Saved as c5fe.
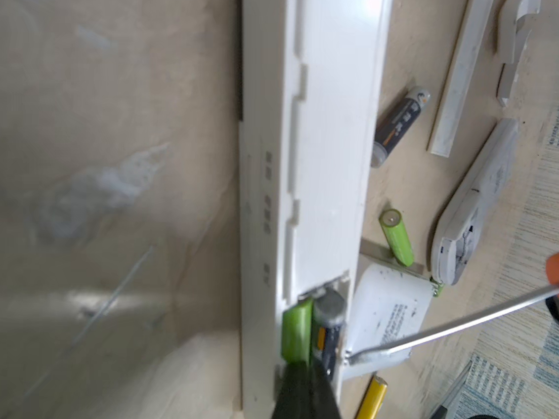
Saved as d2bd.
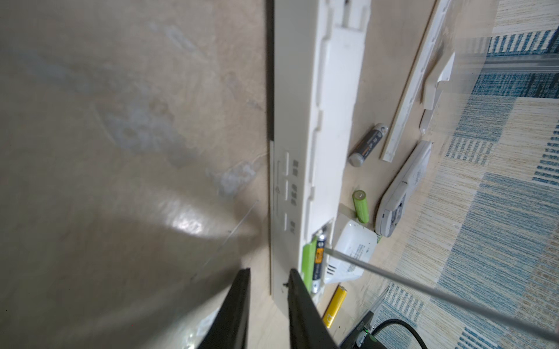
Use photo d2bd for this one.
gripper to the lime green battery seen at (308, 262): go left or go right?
right
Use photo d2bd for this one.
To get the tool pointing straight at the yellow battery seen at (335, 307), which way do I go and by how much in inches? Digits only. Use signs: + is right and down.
3.0, 5.5
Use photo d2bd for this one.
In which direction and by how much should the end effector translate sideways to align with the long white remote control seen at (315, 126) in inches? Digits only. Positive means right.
0.7
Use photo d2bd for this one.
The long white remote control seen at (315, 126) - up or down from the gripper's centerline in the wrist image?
up
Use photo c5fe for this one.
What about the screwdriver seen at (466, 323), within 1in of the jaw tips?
Nope.
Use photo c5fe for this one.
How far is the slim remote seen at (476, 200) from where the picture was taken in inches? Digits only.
9.1
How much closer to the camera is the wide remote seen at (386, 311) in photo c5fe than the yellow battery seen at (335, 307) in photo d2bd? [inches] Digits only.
2.6
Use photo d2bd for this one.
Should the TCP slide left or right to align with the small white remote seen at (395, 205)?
right
